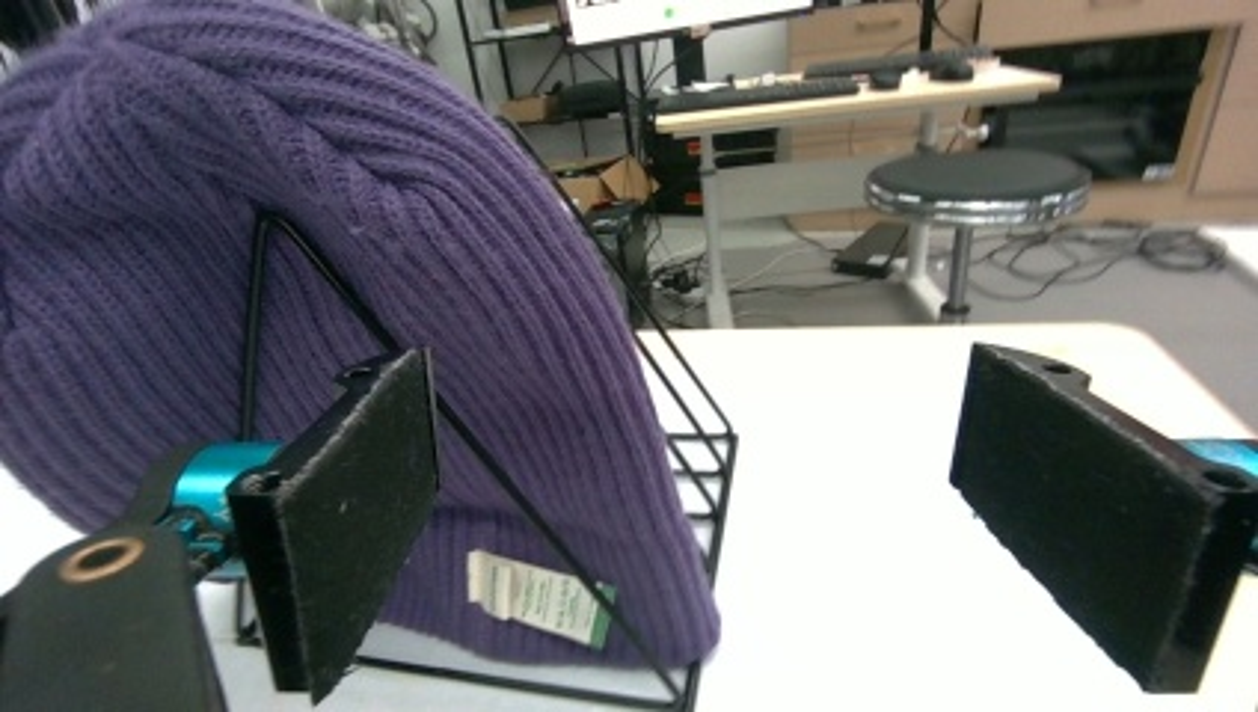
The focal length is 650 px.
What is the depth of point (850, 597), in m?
0.254
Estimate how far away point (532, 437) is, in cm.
19.7
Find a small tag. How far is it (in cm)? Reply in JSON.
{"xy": [538, 594], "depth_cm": 23.4}
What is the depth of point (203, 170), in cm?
15.3
